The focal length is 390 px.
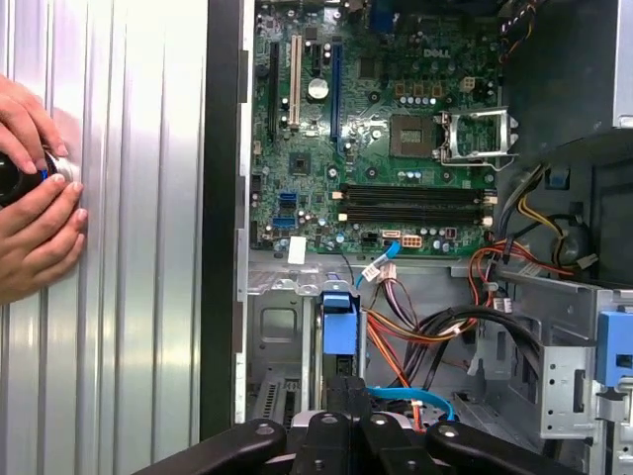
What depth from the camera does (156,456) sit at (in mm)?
419

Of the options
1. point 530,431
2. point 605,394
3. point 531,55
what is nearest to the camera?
point 605,394

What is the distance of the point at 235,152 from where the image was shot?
23.6 centimetres

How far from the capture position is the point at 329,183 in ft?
1.294

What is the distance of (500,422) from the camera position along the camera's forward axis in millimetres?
364

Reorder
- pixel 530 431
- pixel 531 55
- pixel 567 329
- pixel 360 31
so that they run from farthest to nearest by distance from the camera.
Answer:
pixel 360 31 > pixel 531 55 > pixel 530 431 > pixel 567 329

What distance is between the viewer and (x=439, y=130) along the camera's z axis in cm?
39.6

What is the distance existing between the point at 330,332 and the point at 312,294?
28 mm

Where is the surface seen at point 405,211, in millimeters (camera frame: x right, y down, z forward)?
(89, -31, 392)

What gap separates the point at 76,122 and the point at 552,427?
49.4 cm

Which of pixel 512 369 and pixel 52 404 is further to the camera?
pixel 52 404

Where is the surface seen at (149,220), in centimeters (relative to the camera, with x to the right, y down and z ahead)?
(-17.4, -2.3, 40.8)

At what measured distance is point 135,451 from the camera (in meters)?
0.417

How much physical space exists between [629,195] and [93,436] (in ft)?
1.934

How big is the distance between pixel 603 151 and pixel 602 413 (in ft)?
0.682

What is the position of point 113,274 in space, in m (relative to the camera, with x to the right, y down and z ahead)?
(-0.214, 0.034, 0.409)

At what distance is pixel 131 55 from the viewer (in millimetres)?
398

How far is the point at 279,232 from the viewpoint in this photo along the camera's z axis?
39.3 cm

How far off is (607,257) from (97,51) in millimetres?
556

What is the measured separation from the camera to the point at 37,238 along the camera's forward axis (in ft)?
1.220

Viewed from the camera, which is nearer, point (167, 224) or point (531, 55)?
point (531, 55)

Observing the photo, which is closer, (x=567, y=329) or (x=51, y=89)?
(x=567, y=329)

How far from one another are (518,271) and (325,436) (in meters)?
0.312
